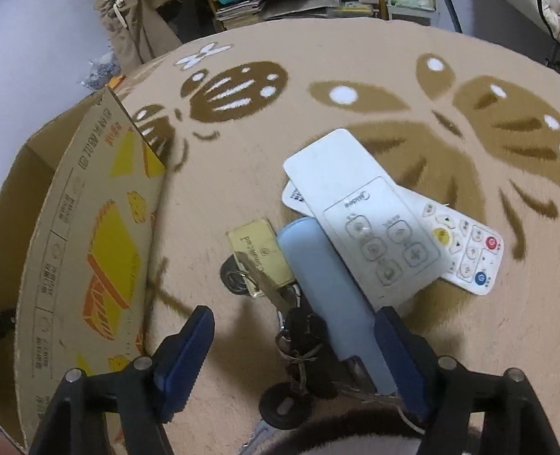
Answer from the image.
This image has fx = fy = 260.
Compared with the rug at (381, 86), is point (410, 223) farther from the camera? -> No.
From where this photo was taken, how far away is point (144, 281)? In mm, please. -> 185
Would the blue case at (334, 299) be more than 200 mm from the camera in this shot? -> No.
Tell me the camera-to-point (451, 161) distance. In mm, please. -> 164
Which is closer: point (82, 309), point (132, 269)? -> point (82, 309)
